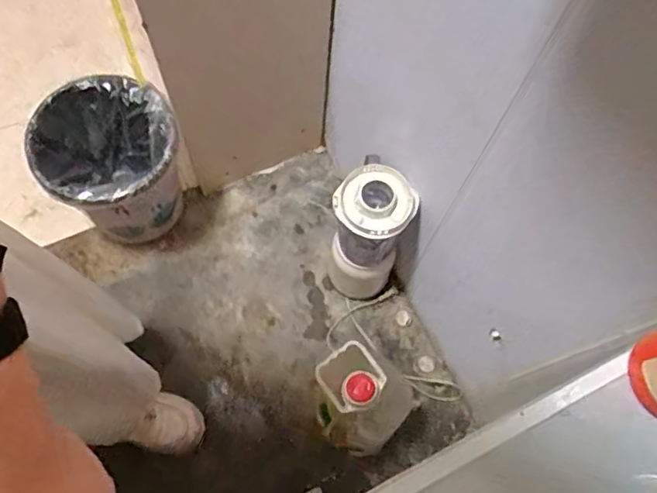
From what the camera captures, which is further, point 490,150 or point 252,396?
point 252,396

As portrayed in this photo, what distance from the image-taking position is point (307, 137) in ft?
4.06

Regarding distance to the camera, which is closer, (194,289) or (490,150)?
(490,150)

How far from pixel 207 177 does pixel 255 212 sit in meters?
0.13

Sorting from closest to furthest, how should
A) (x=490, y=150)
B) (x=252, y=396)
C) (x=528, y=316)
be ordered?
(x=490, y=150) → (x=528, y=316) → (x=252, y=396)

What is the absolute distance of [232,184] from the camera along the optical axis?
1285mm

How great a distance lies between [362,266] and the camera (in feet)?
3.53

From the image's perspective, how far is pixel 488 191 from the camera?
0.91 metres

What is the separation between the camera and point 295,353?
3.852 ft

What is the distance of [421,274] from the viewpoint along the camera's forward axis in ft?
3.70

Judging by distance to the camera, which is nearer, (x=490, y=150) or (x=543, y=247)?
(x=490, y=150)

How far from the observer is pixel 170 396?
3.652ft

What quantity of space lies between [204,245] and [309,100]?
387 mm

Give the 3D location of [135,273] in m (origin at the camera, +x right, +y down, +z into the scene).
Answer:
(-0.399, 0.055, 1.199)

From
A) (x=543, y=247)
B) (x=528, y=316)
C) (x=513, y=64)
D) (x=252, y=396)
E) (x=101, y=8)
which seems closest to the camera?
(x=513, y=64)

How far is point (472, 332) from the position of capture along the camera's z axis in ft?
3.65

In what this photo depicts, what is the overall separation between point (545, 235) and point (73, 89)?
86.5 cm

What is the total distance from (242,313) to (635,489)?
0.92 metres

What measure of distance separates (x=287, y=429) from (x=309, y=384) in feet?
0.30

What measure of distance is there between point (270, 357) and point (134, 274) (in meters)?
0.33

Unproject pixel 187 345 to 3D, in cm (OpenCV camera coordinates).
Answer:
(-29.0, 20.3, 119.4)

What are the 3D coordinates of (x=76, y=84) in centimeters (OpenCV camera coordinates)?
(-45.7, -29.3, 105.3)

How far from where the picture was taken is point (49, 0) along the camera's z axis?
4.743ft
